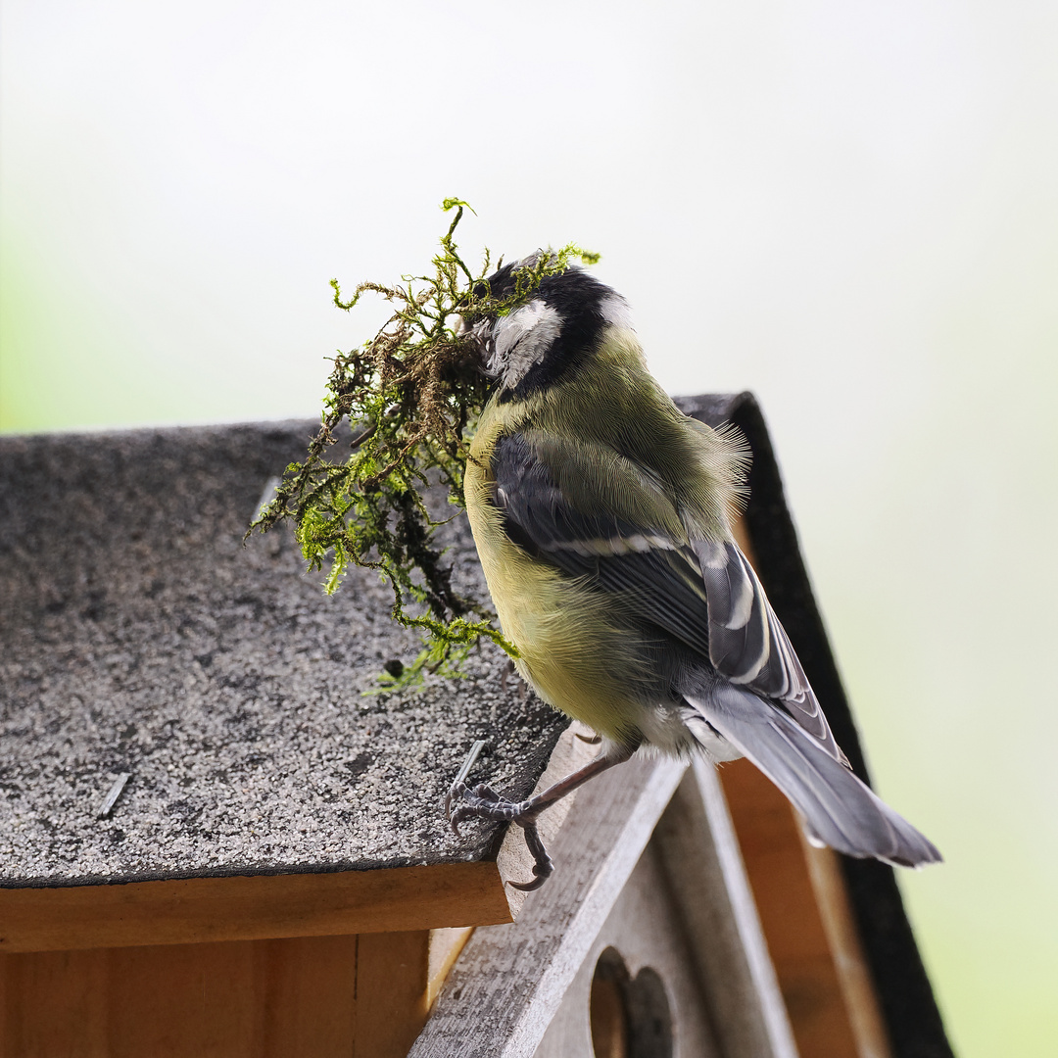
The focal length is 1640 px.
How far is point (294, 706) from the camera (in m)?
0.31
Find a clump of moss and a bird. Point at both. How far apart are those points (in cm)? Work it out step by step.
Clump of moss: at (404, 445), depth ≈ 30.4 cm
Bird: at (637, 568), depth ≈ 28.5 cm
Gap across the image ≈ 4.8 cm
Depth gap = 30.4 - 28.5 = 1.9 cm
Total distance = √(gap across the image² + depth gap²) = √(4.8² + 1.9²) = 5.2 cm
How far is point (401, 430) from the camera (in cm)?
30.9
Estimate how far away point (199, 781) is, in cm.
28.6
